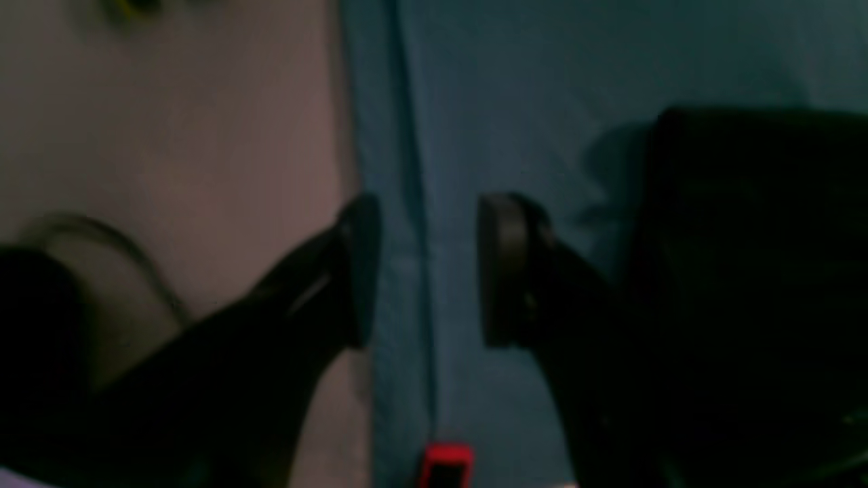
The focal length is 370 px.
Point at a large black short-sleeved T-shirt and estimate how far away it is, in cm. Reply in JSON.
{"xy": [753, 223], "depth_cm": 19.6}
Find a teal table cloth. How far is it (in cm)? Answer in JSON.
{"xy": [516, 102], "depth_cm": 18.0}
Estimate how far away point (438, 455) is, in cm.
21.3
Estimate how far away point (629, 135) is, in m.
0.190
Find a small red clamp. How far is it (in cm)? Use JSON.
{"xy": [446, 464], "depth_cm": 21.3}
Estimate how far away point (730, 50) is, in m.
0.185
